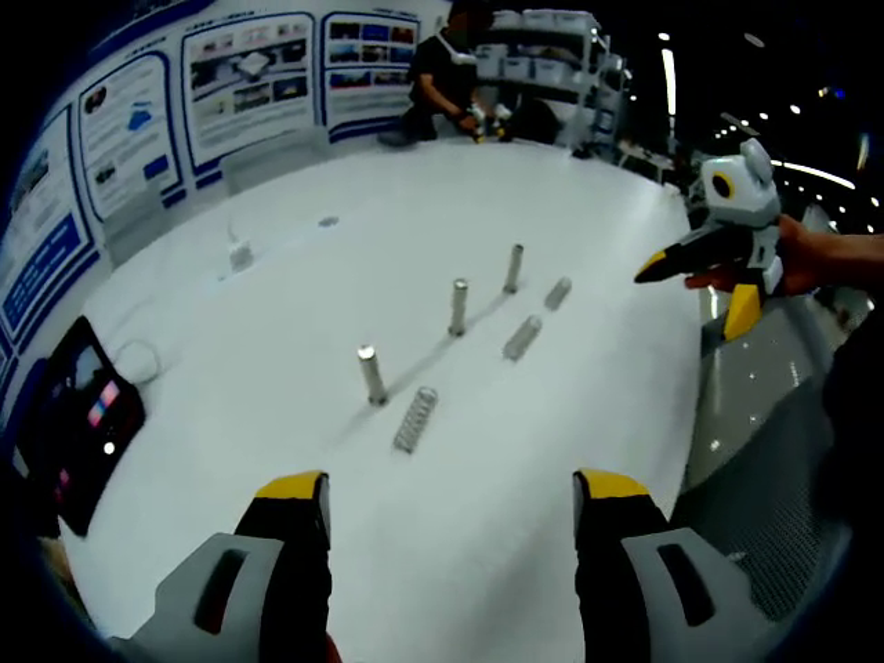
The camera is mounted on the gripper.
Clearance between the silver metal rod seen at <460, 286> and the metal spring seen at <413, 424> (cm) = 6.8
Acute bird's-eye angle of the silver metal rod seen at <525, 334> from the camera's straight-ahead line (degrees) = 37
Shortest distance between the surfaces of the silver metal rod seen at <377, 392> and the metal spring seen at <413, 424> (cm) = 1.7
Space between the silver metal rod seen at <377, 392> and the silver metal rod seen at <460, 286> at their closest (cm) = 8.6
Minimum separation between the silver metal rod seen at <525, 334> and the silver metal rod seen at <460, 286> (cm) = 3.9
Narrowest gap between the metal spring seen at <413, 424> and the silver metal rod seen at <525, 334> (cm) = 7.4
